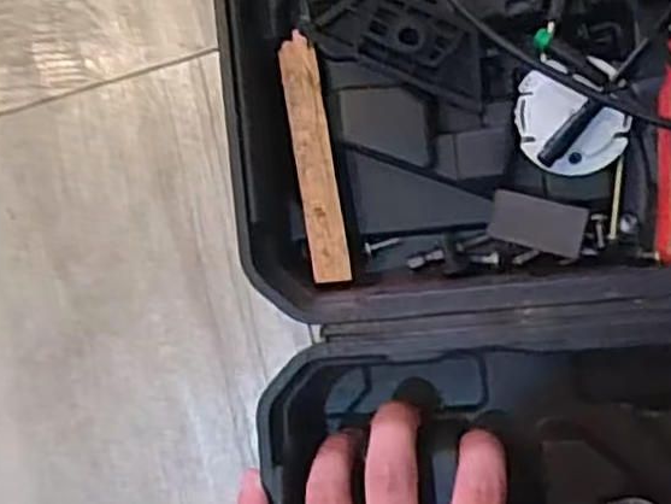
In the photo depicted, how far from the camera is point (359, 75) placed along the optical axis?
1.233ft

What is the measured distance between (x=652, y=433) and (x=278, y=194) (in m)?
0.187

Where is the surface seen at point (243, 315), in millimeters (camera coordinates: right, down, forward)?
(-43, 30, 406)

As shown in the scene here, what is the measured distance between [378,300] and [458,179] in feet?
0.204

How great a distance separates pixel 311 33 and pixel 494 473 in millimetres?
196

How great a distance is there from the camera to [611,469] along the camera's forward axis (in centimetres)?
35.5

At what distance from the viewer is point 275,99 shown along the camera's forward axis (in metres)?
0.369

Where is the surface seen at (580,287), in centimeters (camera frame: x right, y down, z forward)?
(9.5, 1.4, 32.8)

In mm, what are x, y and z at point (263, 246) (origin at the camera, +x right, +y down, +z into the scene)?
(-30, -2, 358)

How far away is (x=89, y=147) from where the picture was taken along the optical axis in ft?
1.370

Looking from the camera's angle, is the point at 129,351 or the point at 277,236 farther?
the point at 129,351

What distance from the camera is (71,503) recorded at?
0.426 m

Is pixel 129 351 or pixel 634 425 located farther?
pixel 129 351

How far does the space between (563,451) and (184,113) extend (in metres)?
0.230

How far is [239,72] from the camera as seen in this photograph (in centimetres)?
35.6

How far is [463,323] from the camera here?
1.105 ft

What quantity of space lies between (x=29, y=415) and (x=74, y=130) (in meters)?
0.141

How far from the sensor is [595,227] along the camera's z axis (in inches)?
14.02

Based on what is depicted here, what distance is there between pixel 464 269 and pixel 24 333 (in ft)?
0.717

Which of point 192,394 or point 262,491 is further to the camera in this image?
point 192,394

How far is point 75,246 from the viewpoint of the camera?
0.424m
